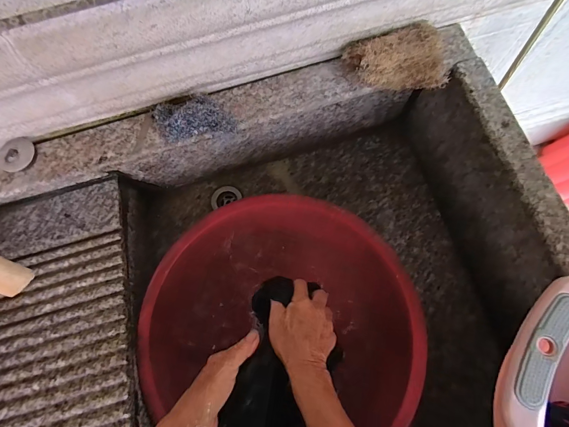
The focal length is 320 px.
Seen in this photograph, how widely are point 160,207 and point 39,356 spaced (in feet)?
0.94

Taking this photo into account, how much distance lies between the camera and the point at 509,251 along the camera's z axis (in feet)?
1.41

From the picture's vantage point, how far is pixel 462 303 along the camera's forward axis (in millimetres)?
529

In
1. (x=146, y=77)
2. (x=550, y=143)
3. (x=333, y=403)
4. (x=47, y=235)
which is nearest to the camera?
(x=333, y=403)

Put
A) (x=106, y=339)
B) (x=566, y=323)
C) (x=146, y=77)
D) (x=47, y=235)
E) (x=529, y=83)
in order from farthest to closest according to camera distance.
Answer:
(x=529, y=83) > (x=47, y=235) > (x=106, y=339) > (x=146, y=77) > (x=566, y=323)

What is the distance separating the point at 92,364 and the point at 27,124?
12.29 inches

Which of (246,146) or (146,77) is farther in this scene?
(246,146)

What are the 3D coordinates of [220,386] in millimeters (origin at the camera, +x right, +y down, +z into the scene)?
(-67, 181, 333)

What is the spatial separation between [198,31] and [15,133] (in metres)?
0.27

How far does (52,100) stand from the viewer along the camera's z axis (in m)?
0.37

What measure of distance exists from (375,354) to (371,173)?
0.32 meters

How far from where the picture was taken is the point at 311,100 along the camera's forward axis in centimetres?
41.6

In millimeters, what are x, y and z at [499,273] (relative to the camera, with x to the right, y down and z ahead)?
(317, 89, 469)

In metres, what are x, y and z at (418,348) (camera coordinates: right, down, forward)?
(0.170, 0.172, 0.405)

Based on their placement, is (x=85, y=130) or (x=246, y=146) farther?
(x=246, y=146)

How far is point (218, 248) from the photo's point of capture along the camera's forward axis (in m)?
0.51

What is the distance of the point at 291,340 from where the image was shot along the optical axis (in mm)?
360

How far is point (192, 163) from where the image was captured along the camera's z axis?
56.2 cm

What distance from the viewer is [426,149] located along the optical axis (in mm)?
561

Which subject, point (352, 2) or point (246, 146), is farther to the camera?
point (246, 146)

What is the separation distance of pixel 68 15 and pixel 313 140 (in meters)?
0.42

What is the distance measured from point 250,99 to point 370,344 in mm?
392

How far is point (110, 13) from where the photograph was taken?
293 millimetres
